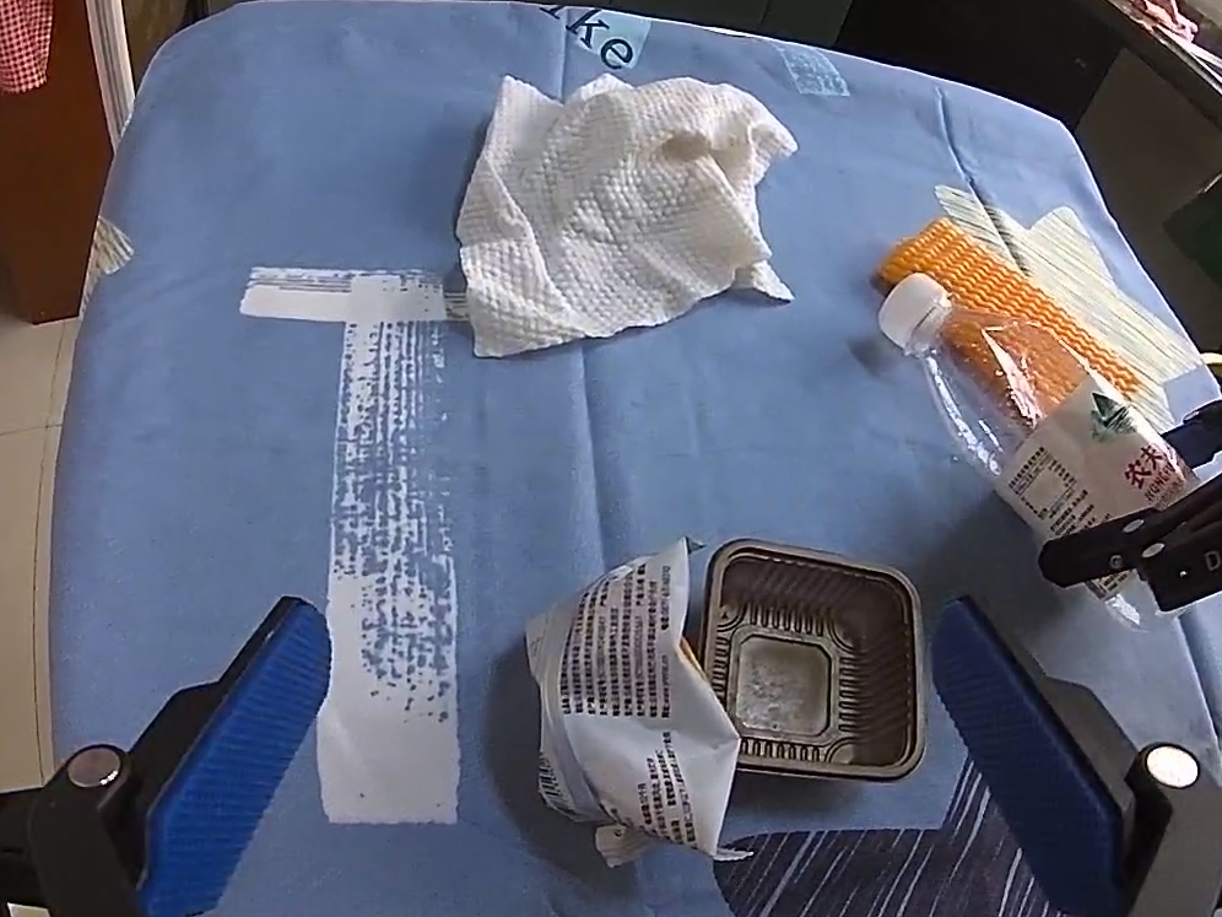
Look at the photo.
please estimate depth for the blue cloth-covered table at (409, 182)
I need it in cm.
32.3 cm.
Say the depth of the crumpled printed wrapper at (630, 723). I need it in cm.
16.7 cm.
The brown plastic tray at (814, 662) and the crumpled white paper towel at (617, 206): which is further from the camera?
The crumpled white paper towel.
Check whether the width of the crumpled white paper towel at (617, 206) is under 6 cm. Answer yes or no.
No.
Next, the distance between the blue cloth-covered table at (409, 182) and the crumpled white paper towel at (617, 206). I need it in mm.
97 mm.
